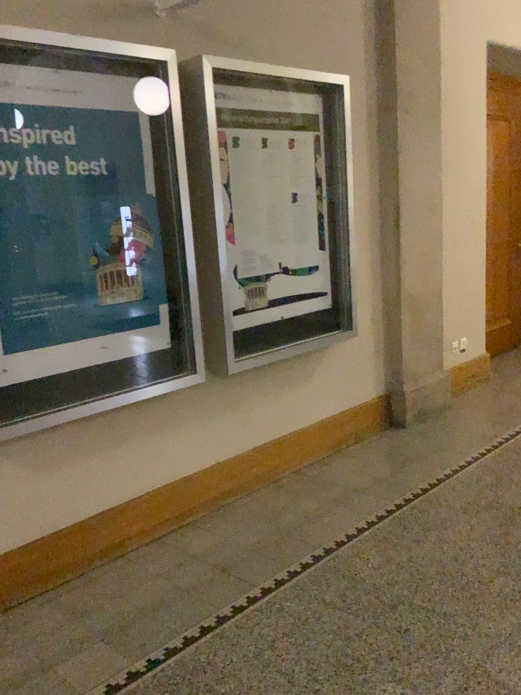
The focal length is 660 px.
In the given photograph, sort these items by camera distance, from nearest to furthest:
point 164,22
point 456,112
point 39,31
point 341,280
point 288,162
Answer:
point 39,31
point 164,22
point 288,162
point 341,280
point 456,112

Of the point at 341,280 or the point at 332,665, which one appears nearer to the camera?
the point at 332,665

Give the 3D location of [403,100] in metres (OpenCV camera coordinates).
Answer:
(0.92, -1.59, 4.25)

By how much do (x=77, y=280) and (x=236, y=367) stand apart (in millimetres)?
964

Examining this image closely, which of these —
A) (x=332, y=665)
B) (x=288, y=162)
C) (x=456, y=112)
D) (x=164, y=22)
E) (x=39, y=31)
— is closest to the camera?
(x=332, y=665)

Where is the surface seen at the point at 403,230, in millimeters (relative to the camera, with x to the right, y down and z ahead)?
(938, -766, 4317)

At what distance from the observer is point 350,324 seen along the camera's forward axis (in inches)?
160

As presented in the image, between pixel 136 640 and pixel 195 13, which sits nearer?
pixel 136 640

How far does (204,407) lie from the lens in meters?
3.41

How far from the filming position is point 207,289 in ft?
10.4

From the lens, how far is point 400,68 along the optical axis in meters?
4.22

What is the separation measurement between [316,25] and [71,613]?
3.27m

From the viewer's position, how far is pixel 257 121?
3384 millimetres

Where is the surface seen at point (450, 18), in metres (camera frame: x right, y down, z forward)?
(1.35, -2.34, 4.70)

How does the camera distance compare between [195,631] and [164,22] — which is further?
[164,22]

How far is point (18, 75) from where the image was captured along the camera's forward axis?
247 centimetres

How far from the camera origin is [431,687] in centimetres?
204

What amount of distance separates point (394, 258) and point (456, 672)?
9.09ft

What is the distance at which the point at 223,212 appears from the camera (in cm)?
325

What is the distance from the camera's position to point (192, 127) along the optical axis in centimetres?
306

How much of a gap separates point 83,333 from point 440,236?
2931 mm

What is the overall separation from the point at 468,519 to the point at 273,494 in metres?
1.03

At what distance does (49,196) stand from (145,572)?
63.7 inches
